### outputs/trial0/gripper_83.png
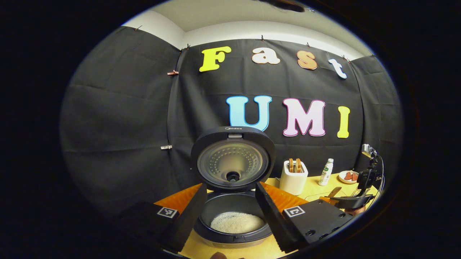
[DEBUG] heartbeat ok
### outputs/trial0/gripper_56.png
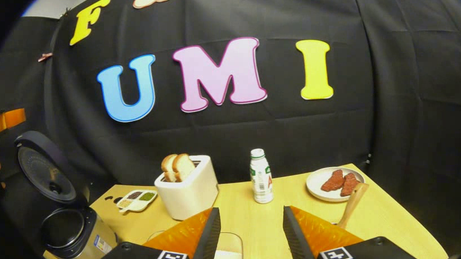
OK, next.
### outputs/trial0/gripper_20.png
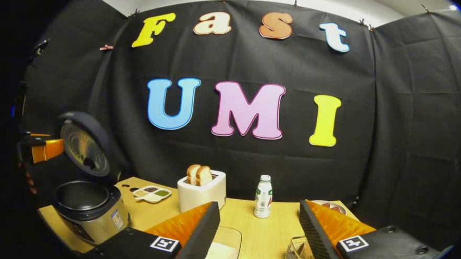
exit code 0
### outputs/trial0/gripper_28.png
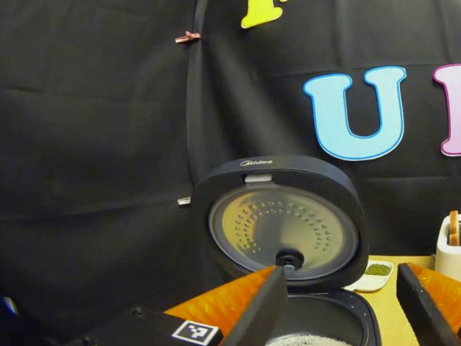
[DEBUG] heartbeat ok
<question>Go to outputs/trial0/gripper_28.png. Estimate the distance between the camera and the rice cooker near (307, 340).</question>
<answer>0.361 meters</answer>
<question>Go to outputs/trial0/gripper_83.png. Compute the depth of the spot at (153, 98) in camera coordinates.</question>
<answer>0.704 meters</answer>
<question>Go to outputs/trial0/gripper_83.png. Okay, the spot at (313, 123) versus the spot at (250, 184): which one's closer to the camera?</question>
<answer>The spot at (250, 184)</answer>
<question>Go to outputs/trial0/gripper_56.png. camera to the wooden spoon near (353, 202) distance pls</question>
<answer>0.249 meters</answer>
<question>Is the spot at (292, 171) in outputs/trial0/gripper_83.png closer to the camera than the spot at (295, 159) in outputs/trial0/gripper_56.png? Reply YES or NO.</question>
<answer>YES</answer>
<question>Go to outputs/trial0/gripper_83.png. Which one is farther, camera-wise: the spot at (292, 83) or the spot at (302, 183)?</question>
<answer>The spot at (292, 83)</answer>
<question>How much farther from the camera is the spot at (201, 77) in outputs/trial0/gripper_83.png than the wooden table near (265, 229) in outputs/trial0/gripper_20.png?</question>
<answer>0.379 meters</answer>
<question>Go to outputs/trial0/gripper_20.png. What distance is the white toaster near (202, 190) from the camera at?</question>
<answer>0.525 meters</answer>
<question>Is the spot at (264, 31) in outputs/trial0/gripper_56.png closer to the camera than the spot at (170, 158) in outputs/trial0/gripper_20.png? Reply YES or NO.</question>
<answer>YES</answer>
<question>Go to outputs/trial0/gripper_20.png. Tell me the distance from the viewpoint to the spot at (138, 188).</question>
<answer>0.759 meters</answer>
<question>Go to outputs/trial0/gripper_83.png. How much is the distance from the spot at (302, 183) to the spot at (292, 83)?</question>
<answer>0.797 meters</answer>
